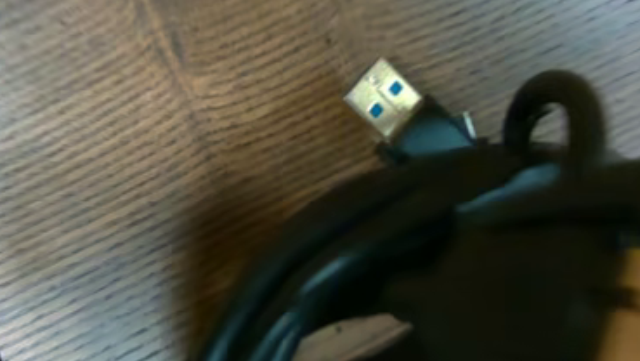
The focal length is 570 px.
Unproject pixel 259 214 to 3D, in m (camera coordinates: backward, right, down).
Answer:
(-0.121, -0.013, 0.007)

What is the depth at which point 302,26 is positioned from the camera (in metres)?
0.114

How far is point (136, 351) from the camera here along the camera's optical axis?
121 millimetres

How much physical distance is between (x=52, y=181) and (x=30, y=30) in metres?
0.029

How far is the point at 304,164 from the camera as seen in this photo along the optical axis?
4.76 inches

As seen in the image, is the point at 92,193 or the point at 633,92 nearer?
the point at 92,193

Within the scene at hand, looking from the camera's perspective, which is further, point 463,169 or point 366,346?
point 366,346

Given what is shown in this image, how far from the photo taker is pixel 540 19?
129 millimetres

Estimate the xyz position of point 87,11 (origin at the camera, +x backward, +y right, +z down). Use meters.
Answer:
(-0.102, -0.043, -0.032)

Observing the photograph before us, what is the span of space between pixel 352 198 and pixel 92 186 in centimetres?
5.4

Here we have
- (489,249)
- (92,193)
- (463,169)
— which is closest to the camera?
(489,249)

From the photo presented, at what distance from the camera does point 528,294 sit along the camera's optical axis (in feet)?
0.197

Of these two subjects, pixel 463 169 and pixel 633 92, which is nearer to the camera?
pixel 463 169

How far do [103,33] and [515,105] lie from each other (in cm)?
8.2

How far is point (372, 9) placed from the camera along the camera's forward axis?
0.117 metres

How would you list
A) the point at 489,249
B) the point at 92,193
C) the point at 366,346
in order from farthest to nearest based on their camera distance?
the point at 366,346 > the point at 92,193 > the point at 489,249

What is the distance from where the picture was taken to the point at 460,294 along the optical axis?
69 millimetres

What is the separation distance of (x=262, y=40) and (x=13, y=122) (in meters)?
0.051

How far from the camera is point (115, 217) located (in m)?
0.112

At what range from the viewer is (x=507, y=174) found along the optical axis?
0.086 meters

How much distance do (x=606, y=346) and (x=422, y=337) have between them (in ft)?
0.087

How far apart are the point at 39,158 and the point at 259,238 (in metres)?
0.047

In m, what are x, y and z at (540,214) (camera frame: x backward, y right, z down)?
(-0.063, 0.024, 0.004)
